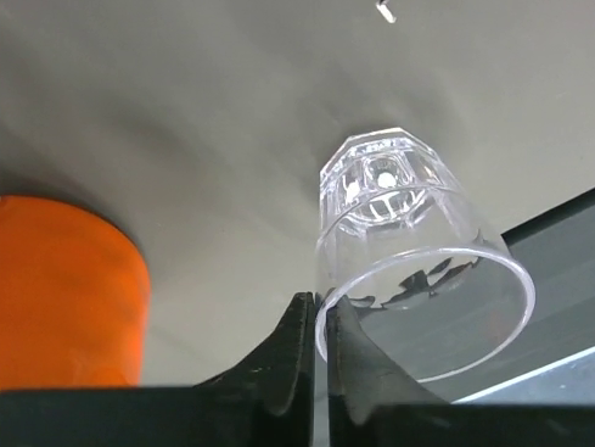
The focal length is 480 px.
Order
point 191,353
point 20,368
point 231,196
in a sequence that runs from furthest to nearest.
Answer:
point 191,353, point 231,196, point 20,368

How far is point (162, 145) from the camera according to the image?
0.171 metres

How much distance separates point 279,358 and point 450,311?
8.7 centimetres

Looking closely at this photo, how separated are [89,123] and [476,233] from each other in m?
0.128

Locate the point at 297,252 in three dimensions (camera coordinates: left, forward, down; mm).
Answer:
(0, 211, 13)

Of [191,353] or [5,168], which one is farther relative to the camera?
[191,353]

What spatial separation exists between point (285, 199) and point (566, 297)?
0.540ft

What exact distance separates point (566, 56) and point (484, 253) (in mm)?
89

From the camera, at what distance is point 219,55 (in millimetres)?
151

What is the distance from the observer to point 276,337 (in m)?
0.104

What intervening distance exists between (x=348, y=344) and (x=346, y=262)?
0.034 meters

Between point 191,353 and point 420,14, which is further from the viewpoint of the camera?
point 191,353

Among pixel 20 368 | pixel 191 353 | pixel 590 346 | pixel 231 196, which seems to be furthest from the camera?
pixel 590 346

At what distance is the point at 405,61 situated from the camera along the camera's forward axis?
157mm

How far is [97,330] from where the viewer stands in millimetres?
152

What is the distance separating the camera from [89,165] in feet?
0.570

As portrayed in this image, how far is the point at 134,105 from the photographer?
0.525 ft

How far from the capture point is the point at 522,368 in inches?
11.33

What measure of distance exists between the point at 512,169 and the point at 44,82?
0.172 m

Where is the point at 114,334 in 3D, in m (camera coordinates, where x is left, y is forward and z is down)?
(0.060, 0.158, 0.037)

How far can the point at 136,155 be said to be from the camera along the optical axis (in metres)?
0.173

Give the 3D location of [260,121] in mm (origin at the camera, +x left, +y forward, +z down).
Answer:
(13, 167, -35)

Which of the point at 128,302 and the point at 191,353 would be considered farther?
the point at 191,353
